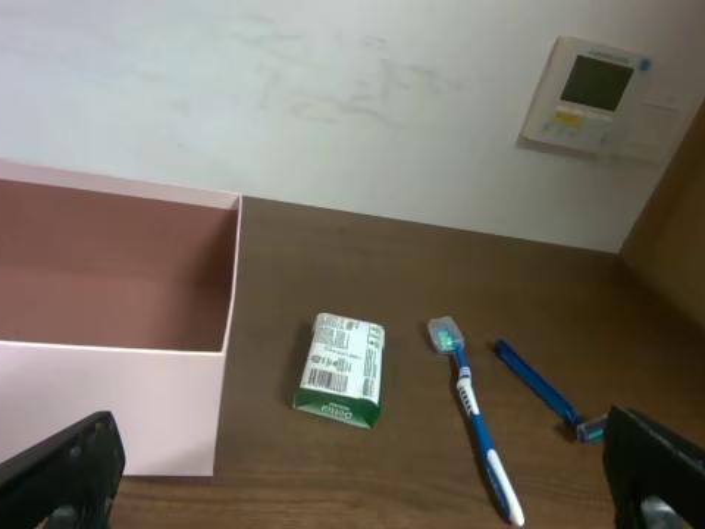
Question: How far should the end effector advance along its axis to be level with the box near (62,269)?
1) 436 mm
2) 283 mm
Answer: 2

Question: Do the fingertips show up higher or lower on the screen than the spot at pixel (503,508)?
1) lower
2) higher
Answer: 2

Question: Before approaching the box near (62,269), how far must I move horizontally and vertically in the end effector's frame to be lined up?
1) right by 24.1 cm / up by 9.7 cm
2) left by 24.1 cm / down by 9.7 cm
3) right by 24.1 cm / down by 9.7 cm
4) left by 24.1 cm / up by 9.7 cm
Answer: 2

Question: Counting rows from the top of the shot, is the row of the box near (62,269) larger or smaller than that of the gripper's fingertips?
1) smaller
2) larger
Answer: 1

